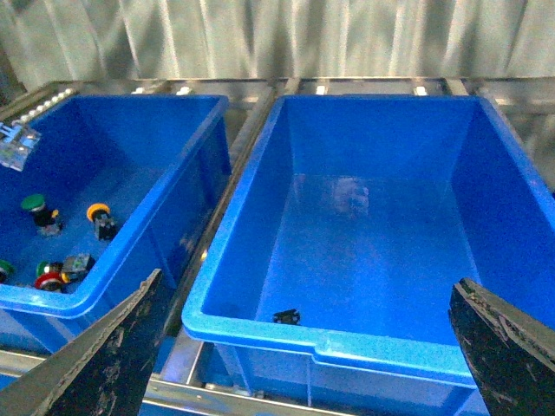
> Which one's nearer, pixel <412, 190> or pixel <183, 175>?
Pixel <183, 175>
> Please compute the straight-line distance between pixel <109, 178> and pixel <253, 126>. Report lengths in cm. Round it.
35 cm
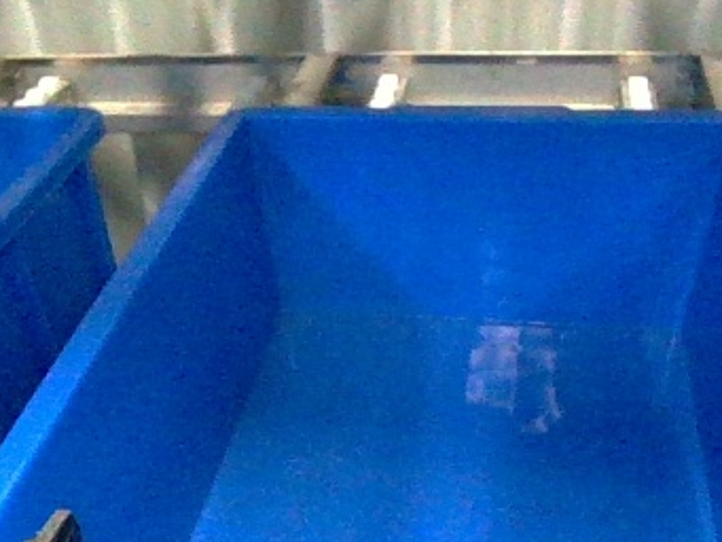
> Which one's nearer, pixel <331, 371> or pixel <488, 464>?
Pixel <488, 464>
> Please compute the straight-line distance between pixel <1, 468> and pixel <663, 524>. Report lengths in cm. Round it.
38 cm
